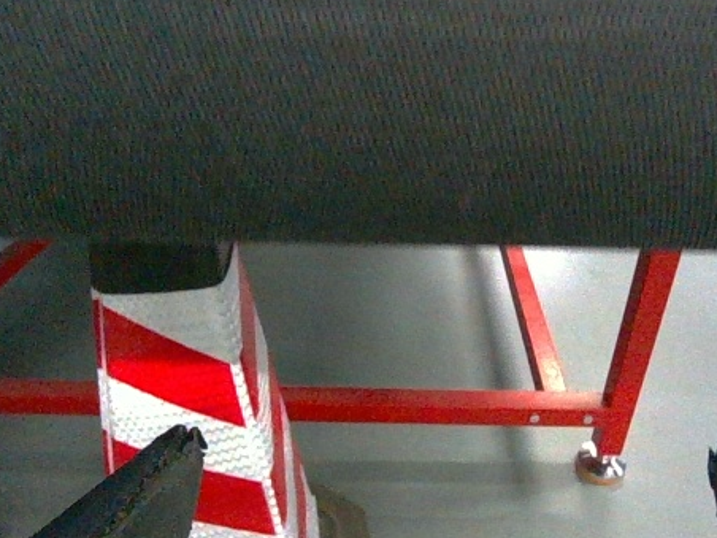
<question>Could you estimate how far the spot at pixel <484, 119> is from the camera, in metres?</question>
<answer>0.115 m from the camera.</answer>
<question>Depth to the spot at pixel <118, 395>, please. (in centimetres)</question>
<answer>About 55.1 cm from the camera.</answer>
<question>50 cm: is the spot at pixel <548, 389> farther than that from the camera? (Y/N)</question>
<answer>Y.</answer>
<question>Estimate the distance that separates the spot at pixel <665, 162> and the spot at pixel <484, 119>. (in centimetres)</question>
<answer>They're about 3.6 cm apart.</answer>
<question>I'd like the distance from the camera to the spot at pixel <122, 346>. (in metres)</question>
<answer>Depth: 0.536 m.</answer>
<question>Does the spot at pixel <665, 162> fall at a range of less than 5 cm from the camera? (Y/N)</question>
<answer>N.</answer>
